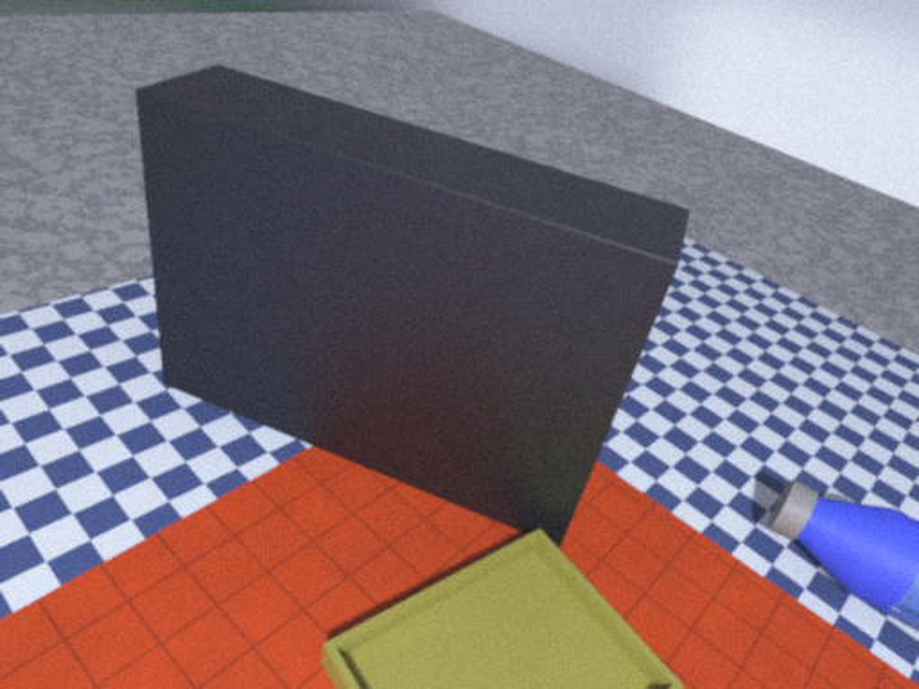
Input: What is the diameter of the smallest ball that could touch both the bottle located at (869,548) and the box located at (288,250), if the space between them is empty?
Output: 4.0 in
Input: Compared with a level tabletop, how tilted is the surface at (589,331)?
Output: 90 deg
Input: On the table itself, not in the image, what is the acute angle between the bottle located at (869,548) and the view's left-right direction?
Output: 32 deg
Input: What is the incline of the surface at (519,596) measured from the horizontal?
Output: 0 deg
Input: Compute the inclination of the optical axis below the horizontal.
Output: 36 deg
